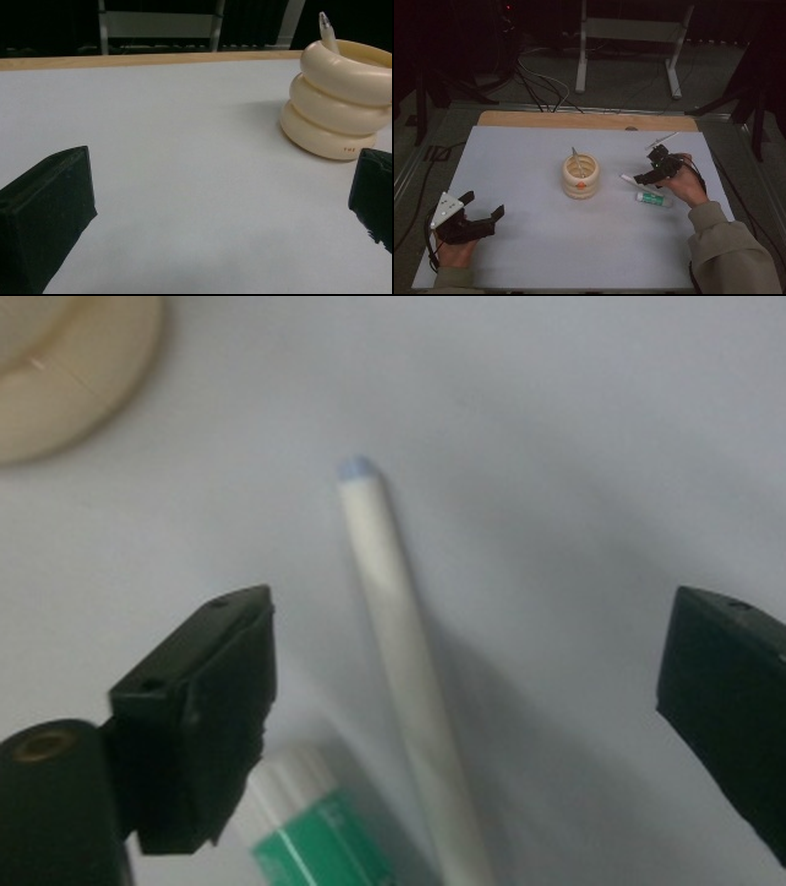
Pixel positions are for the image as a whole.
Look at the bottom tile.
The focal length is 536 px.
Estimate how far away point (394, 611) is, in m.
0.15
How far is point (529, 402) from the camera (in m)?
0.17
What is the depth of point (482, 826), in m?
0.14
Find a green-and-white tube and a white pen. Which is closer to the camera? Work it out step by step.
Green-and-white tube: at (313, 832), depth ≈ 12.0 cm
White pen: at (406, 666), depth ≈ 14.8 cm
Depths: 12.0 < 14.8
Closer to the camera: green-and-white tube
